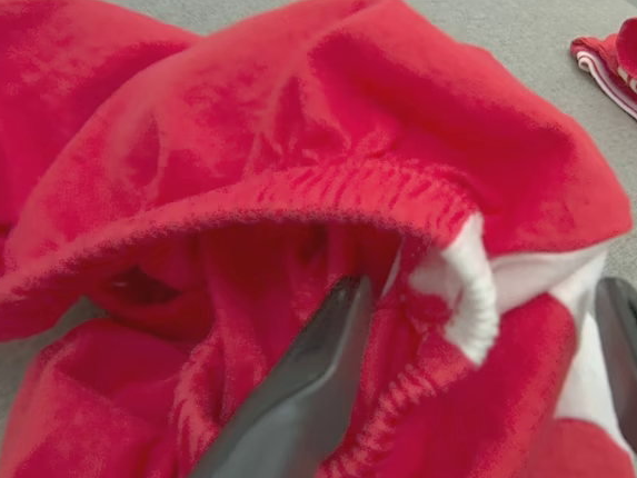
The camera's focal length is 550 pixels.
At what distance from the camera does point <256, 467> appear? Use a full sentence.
In this image, the depth of point <256, 467> is roughly 71 millimeters.
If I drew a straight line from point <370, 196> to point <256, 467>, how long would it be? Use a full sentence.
The distance from point <370, 196> to point <256, 467> is 44 millimeters.
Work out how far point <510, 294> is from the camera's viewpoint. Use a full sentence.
Looking through the camera, point <510, 294> is about 95 millimeters away.
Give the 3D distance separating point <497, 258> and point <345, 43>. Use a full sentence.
Taking depth into account, point <497, 258> and point <345, 43> are 46 millimeters apart.
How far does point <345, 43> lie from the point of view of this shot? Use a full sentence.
In this image, the depth of point <345, 43> is roughly 99 millimeters.
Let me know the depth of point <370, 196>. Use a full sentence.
Point <370, 196> sits 91 millimeters from the camera.
